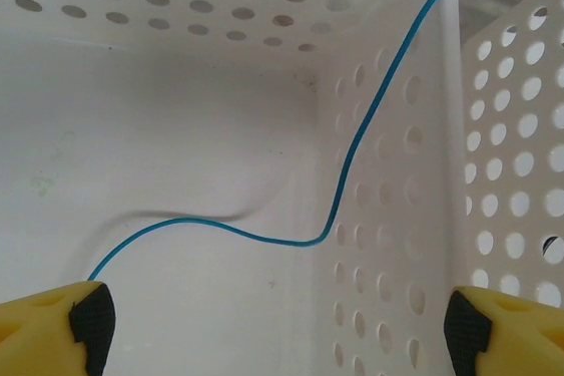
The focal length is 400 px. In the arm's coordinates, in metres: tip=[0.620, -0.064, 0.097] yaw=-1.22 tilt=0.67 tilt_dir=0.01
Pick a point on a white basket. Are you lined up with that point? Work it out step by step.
White basket: at (196, 95)
Where the gripper would land if lowered vertically: (234, 272)
Error right in the image ≈ -0.018 m
Error up in the image ≈ 0.073 m
Image right, in the arm's axes = (cos(yaw), sin(yaw)) = (cos(-1.22), sin(-1.22)) = (0.344, -0.939)
Image up, in the arm's axes = (-sin(yaw), cos(yaw)) = (0.939, 0.344)
Move = error right × image right + error up × image up = -0.018 × (0.344, -0.939) + 0.073 × (0.939, 0.344) = (0.062, 0.042) m
Goal = tip + move = (0.620, -0.064) + (0.062, 0.042) = (0.682, -0.022) m
Distance to move = √(0.062² + 0.042²) = 0.075 m
Lined up (within 0.02 m)? 0.075 ≥ 0.02, so no
